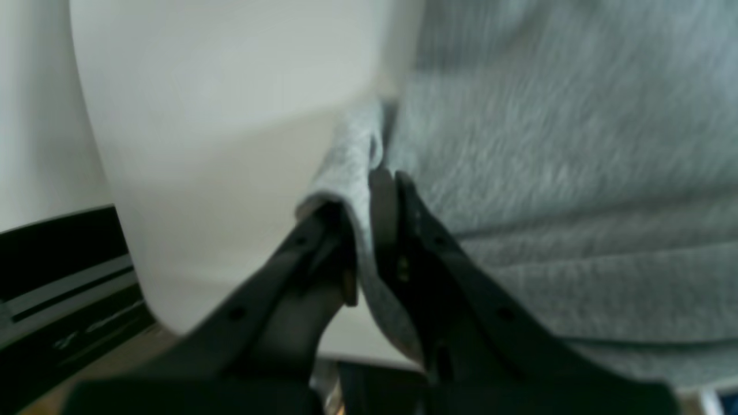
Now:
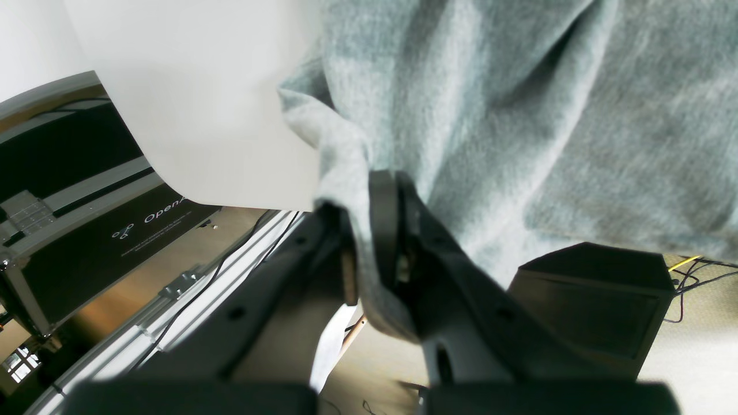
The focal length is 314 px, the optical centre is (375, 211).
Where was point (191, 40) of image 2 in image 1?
[214, 216]
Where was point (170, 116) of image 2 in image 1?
[180, 259]
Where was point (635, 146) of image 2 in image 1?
hidden
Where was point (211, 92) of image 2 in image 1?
[221, 249]
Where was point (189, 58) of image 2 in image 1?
[209, 225]
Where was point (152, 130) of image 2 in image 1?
[160, 265]
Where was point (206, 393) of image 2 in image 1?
on the gripper
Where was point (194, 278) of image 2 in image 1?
hidden
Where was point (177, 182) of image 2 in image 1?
[170, 307]
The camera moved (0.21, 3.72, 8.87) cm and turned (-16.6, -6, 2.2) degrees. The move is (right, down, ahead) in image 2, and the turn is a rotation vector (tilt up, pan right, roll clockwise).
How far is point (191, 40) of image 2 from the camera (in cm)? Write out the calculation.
In image 1: (214, 216)
Lens distortion: small
With the camera's turn undone = (214, 216) rotated by (16.6, 6, -2.2) degrees = (248, 130)
Parallax in y = 130 - 40 = 90 px
Pixels from centre = 130 - 211 = -81 px
Depth = (focal length · move down - pixels from centre · move ahead) / parallax = (314 · 3.72 - (-81) · 8.87) / 90 = (1168.08 - (-718.47)) / 90 = 1886.55 / 90 = 21.0 cm
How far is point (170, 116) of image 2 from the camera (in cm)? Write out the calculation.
In image 1: (180, 259)
Lens distortion: small
With the camera's turn undone = (180, 259) rotated by (16.6, 6, -2.2) degrees = (224, 174)
Parallax in y = 174 - 116 = 58 px
Pixels from centre = 174 - 211 = -37 px
Depth = (focal length · move down - pixels from centre · move ahead) / parallax = (314 · 3.72 - (-37) · 8.87) / 58 = (1168.08 - (-328.19)) / 58 = 1496.27 / 58 = 25.8 cm
